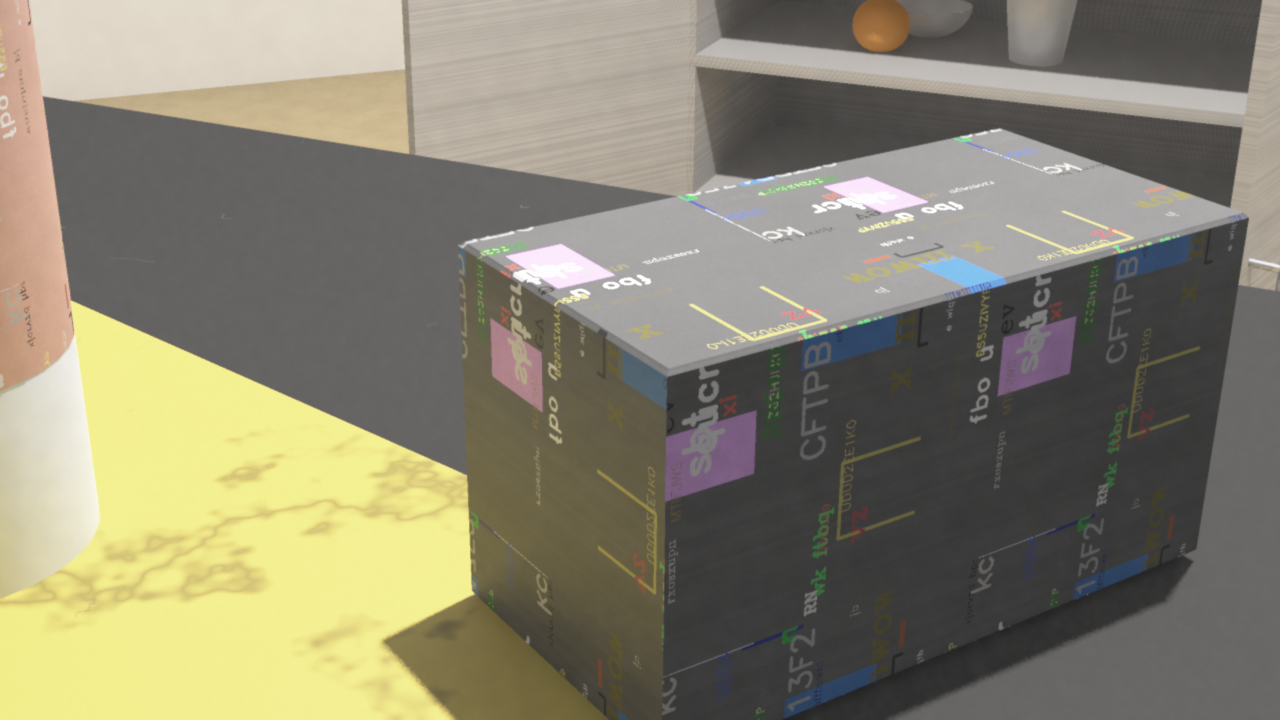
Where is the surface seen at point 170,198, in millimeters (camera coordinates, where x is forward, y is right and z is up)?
(527, -142, 49)

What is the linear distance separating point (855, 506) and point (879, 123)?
6.424ft

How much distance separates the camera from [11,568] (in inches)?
12.51

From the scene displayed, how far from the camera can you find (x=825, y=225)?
0.300 meters

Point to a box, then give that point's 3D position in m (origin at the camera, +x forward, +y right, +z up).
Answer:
[837, 417], at (0.267, 0.030, -0.009)

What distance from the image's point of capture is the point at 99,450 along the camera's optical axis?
0.372 m

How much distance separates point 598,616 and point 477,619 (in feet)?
0.134

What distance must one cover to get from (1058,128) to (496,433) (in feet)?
6.256

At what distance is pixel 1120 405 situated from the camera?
0.306 metres

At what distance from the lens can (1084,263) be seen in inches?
11.30

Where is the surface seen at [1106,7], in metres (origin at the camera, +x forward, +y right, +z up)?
(2.028, 0.544, 0.411)

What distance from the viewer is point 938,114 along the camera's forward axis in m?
2.155

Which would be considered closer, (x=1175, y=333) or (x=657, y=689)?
(x=657, y=689)

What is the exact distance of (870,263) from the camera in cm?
28.4

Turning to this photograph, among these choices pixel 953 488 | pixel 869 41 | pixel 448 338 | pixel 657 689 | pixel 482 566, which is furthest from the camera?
pixel 869 41

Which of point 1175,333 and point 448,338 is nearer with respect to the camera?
point 1175,333

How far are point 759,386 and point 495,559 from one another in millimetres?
75

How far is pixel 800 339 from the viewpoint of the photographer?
0.257 m
